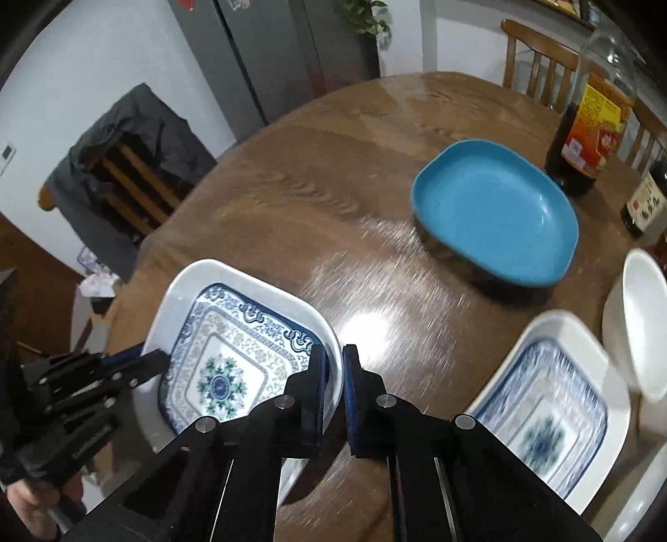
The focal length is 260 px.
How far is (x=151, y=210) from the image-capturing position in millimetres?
640

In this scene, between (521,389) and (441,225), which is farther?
(441,225)

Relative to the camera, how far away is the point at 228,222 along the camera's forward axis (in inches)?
8.79

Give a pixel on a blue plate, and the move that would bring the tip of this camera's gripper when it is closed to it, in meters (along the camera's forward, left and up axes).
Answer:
[495,212], offset (0.044, -0.133, 0.096)

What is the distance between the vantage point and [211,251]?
21.2 cm

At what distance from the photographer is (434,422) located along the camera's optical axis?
70 mm

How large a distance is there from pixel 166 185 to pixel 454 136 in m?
0.80

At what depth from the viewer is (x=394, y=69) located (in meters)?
0.89

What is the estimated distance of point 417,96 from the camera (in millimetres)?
276

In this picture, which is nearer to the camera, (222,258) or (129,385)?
(129,385)

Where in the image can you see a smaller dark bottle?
(646,200)

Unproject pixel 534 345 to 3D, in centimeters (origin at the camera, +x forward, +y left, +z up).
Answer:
(12.7, -13.4, -4.0)

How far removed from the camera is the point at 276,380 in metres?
0.14

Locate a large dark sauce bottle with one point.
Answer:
(592, 108)

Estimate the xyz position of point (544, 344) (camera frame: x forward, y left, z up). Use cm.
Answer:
(12.6, -14.4, -4.0)

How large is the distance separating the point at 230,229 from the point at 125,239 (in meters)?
0.64

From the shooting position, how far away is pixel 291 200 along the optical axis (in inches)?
8.60

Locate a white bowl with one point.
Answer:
[638, 317]

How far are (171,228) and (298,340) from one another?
8.18 inches

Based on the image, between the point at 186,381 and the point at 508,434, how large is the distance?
0.718ft
